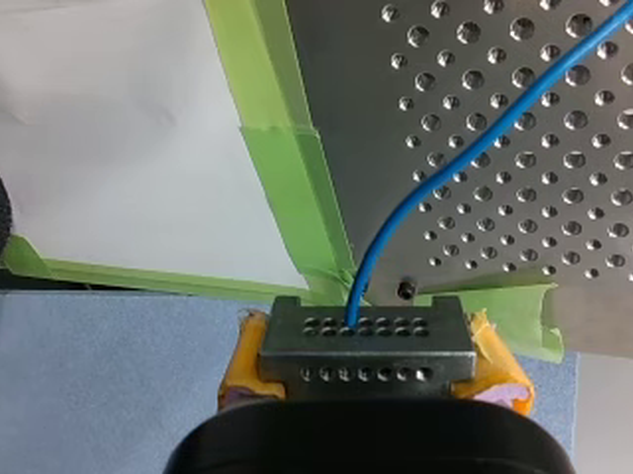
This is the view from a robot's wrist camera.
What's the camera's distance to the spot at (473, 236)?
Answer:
306 millimeters
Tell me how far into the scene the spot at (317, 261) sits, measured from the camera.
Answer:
367 millimeters
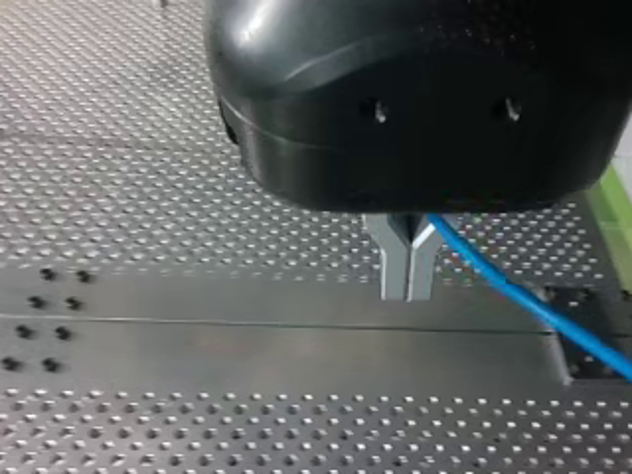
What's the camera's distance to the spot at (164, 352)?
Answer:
492 millimeters
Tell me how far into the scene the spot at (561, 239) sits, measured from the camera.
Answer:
602 millimeters
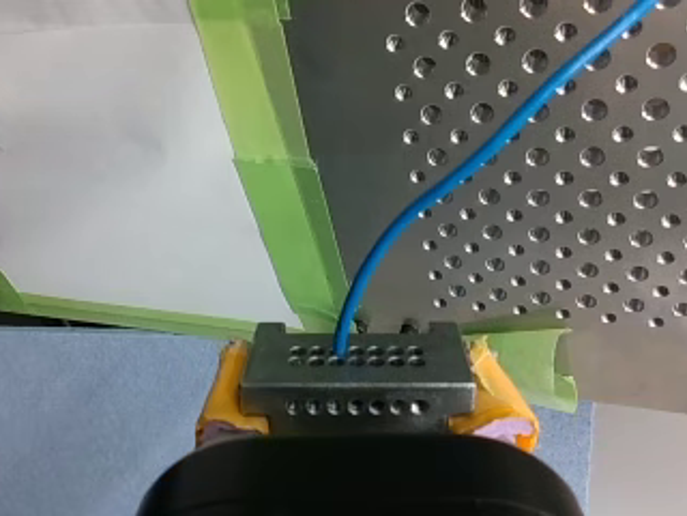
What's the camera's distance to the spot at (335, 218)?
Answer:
318 millimeters
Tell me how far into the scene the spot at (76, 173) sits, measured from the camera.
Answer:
369 millimeters
